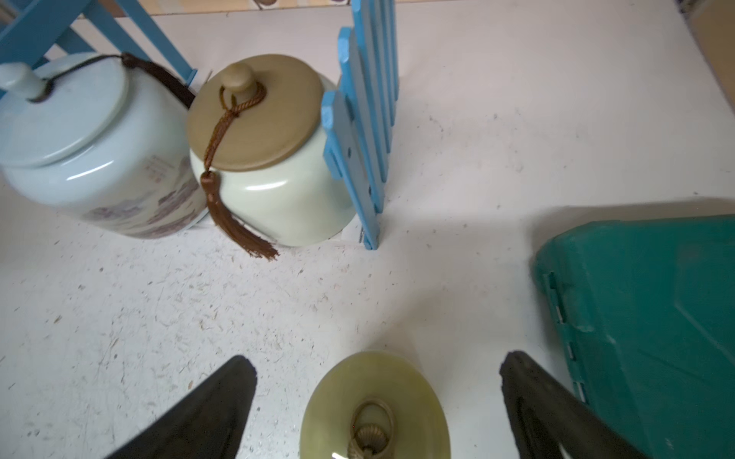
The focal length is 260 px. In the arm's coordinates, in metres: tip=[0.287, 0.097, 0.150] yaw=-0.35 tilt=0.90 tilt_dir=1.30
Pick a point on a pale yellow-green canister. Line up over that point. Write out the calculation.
Pale yellow-green canister: at (374, 405)
Where the gripper would land: (383, 365)
Error right in the picture ≈ -0.005 m
Error up in the picture ≈ -0.018 m
Picture right, in the arm's axes = (cos(yaw), sin(yaw)) = (cos(-0.35), sin(-0.35)) = (0.939, -0.343)
Picture up, in the arm's axes = (-sin(yaw), cos(yaw)) = (0.343, 0.939)
Move = error right × picture right + error up × picture up = -0.005 × (0.939, -0.343) + (-0.018) × (0.343, 0.939) = (-0.011, -0.015) m
New position = tip + move = (0.287, 0.097) + (-0.011, -0.015) = (0.276, 0.082) m
Length of the move = √((-0.011)² + (-0.015)²) = 0.019 m
Lined up already (within 0.02 m)? 0.019 < 0.02, so yes
